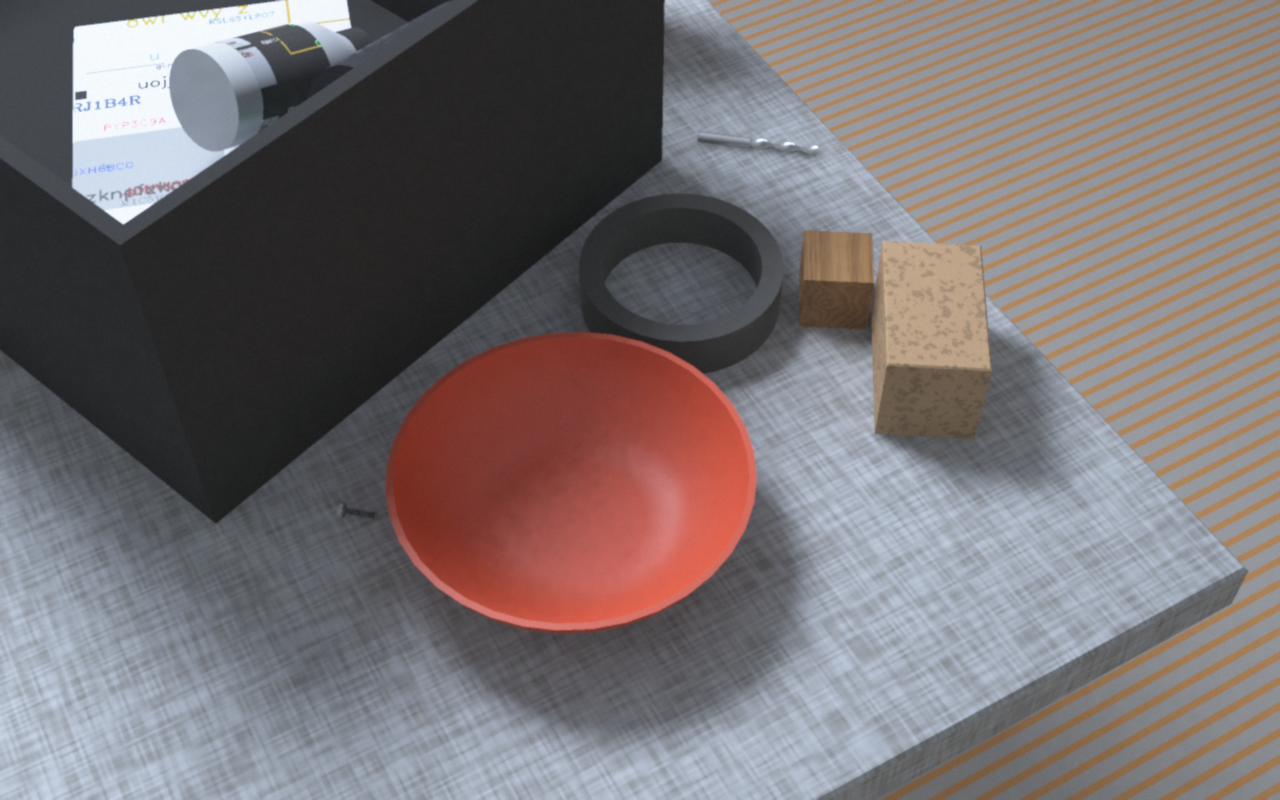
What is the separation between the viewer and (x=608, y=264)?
79.6cm

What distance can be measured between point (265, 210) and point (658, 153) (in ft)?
0.892

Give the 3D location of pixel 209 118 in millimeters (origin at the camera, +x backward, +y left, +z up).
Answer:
(-774, 202, 132)

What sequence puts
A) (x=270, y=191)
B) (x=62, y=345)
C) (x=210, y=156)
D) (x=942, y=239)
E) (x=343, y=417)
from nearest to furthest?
(x=270, y=191) < (x=62, y=345) < (x=343, y=417) < (x=210, y=156) < (x=942, y=239)

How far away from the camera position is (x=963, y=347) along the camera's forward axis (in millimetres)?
709

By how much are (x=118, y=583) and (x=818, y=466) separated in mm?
303

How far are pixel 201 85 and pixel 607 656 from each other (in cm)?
33.1

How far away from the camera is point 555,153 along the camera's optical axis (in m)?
0.770

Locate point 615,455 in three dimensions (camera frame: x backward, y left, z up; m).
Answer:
(-0.728, 0.011, -0.024)

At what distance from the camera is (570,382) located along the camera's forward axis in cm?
73.4

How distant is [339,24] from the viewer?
88.4cm

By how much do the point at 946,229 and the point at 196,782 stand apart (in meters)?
1.231

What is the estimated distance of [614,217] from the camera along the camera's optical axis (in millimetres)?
794

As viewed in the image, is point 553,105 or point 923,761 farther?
point 553,105

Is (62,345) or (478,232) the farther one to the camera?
(478,232)

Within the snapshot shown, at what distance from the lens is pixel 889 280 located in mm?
734

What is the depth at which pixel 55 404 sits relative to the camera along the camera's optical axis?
0.751 metres
